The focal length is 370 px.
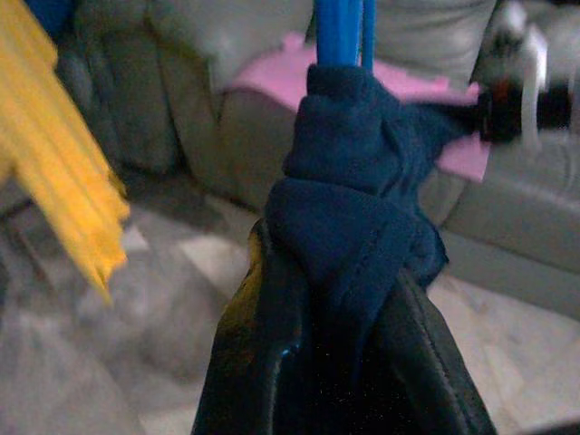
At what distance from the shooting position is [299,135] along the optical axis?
8.8cm

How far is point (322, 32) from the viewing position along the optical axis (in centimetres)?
9.2

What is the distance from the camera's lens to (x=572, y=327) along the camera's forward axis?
3.134 feet

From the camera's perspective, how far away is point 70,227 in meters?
0.63

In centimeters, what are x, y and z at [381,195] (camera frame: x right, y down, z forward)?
(2.2, -0.5, 8.8)

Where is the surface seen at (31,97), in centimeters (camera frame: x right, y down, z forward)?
(-43.8, -19.9, 60.8)

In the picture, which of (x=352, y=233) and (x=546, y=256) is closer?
(x=352, y=233)

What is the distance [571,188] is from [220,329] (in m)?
0.91

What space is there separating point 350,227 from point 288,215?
0.042 feet

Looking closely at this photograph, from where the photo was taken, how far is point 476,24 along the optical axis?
3.331ft

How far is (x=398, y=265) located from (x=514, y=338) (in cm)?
105.7

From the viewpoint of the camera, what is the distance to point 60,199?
2.012ft

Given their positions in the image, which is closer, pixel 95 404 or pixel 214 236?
pixel 95 404

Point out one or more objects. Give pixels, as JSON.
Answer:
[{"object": "blue hanger", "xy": [340, 33]}]

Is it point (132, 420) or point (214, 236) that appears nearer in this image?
point (132, 420)

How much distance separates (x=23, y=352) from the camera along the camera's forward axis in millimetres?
806

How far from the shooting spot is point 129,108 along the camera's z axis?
998mm

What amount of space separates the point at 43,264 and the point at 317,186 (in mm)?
1110
